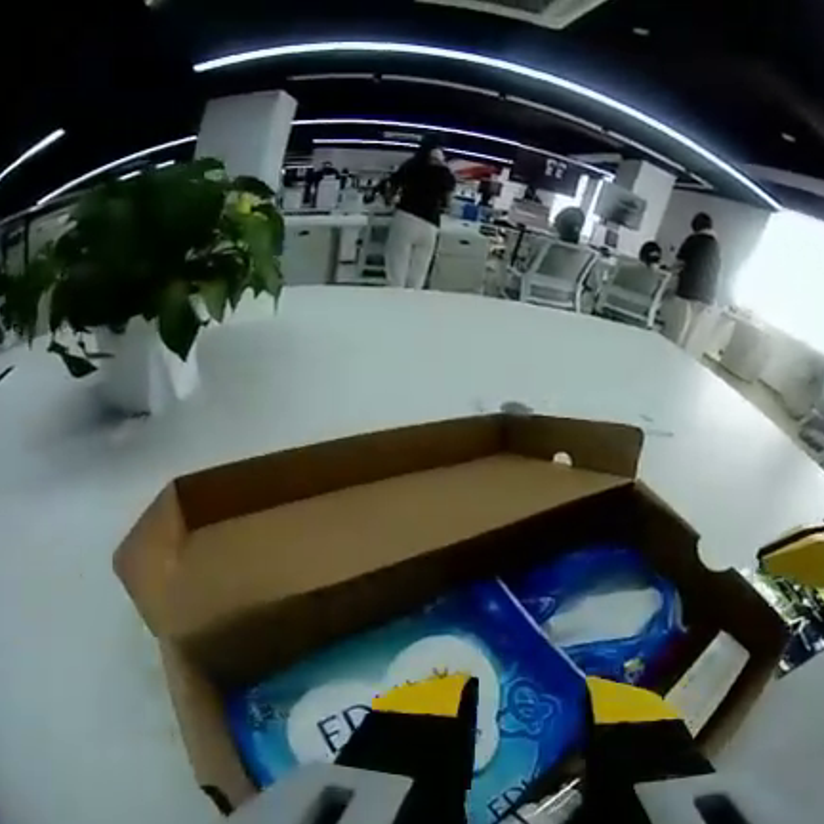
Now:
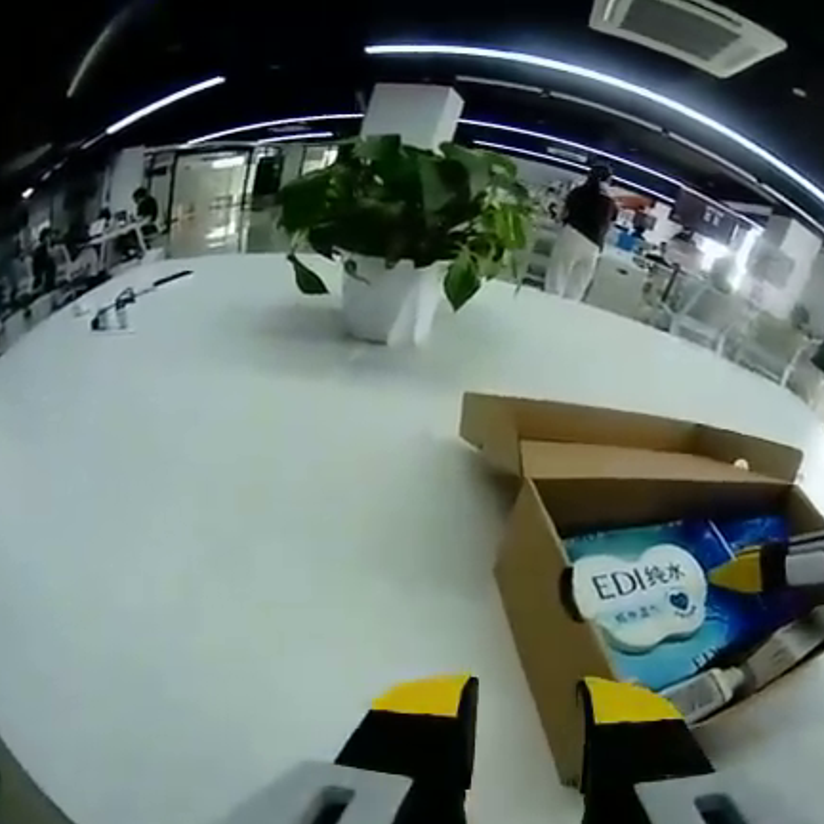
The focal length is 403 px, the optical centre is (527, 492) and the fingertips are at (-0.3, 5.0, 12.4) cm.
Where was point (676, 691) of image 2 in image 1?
out of view
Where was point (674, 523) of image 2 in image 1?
[435, 603]
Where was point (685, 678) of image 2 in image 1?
out of view
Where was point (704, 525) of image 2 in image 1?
[491, 589]
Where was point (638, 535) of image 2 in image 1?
[380, 638]
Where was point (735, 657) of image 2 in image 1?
[562, 776]
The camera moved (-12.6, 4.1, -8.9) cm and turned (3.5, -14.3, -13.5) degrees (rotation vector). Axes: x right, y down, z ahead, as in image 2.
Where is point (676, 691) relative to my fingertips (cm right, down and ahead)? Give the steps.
In image 1: out of view, so can't triangulate
Depth ≈ 21.2 cm
Right of the camera ≈ 9.1 cm
Down from the camera ≈ 12.1 cm
From the fingertips = (right, down, depth) - fingertips = (9.1, 12.1, 21.2) - (-0.3, 5.0, 12.4) = (9.4, 7.1, 8.8) cm
Is that point where the fingertips would close? no
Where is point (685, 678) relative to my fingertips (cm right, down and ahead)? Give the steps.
In image 1: out of view, so can't triangulate
Depth ≈ 22.1 cm
Right of the camera ≈ 10.0 cm
Down from the camera ≈ 11.7 cm
From the fingertips = (right, down, depth) - fingertips = (10.0, 11.7, 22.1) - (-0.3, 5.0, 12.4) = (10.3, 6.7, 9.7) cm
Is that point where the fingertips would close? no
